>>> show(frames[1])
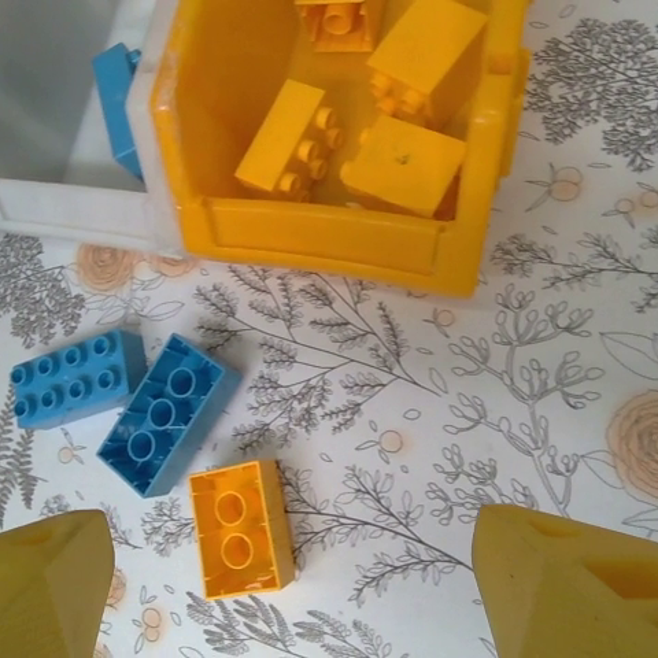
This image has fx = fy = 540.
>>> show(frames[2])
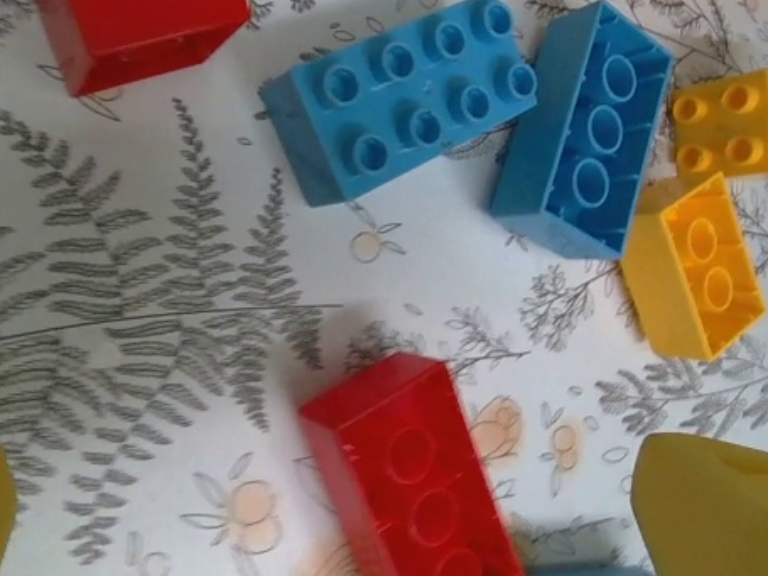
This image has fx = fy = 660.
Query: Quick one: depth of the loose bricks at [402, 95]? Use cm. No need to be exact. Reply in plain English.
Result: The range from the camera to the loose bricks at [402, 95] is 15 centimetres.
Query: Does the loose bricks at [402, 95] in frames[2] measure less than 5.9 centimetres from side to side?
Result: Yes
